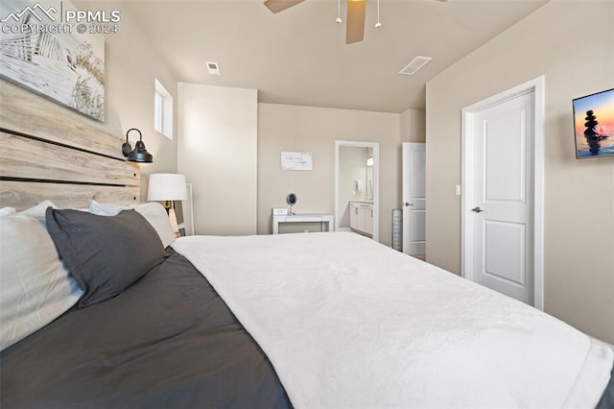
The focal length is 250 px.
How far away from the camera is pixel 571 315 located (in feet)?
6.38

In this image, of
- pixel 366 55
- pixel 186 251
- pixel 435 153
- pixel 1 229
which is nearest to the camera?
pixel 1 229

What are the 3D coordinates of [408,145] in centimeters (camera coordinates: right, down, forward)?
(179, -104, 449)

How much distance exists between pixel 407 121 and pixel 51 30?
15.3 ft

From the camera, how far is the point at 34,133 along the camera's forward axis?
1146mm

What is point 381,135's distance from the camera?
4855mm

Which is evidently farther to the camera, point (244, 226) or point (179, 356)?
point (244, 226)

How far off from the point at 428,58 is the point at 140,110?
10.1 ft

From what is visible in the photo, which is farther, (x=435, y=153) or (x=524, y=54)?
(x=435, y=153)

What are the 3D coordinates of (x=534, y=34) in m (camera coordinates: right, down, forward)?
(1.96, -1.47, 2.19)

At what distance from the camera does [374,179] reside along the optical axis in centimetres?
482

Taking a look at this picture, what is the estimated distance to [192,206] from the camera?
370 cm

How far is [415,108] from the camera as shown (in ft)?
15.0

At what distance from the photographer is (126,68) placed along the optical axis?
2139 millimetres

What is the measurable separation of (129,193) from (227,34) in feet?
5.79

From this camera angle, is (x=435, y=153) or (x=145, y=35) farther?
(x=435, y=153)

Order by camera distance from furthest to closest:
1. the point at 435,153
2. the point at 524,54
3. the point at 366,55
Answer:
the point at 435,153
the point at 366,55
the point at 524,54

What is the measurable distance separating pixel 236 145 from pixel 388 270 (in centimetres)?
318

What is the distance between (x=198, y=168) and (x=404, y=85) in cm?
322

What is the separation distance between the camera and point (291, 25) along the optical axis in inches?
92.3

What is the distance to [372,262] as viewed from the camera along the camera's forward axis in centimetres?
142

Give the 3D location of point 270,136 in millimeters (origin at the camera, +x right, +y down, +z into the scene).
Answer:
(-640, -1172, 4398)

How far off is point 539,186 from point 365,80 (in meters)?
2.35
